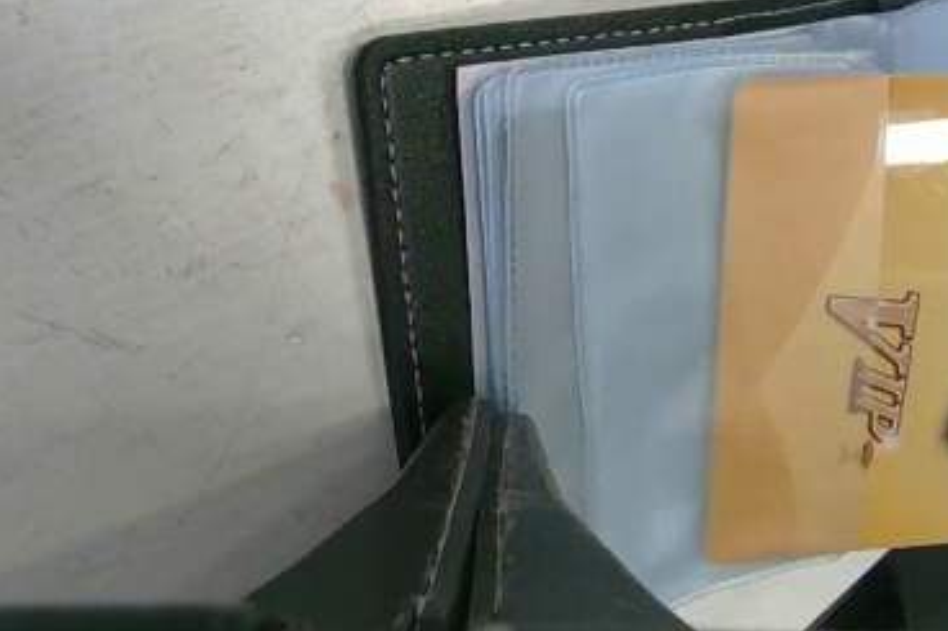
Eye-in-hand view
**Question:** From fingertips to the black card holder at <405, 112>, what's the distance? In centimeters, please. Round it. Write numbers in words.
**Answer:** five centimetres

**Question:** Tell me the sideways distance I'd have to cover to line up with the gold credit card at <892, 212>. In centimeters, please. Round it. Write numbers in words.
**Answer:** six centimetres to the right

**Question:** The gold credit card at <892, 212>: how far in front of the fingers, along the direction the hand points? In centimeters, please. Round it. Write numbers in words.
**Answer:** three centimetres

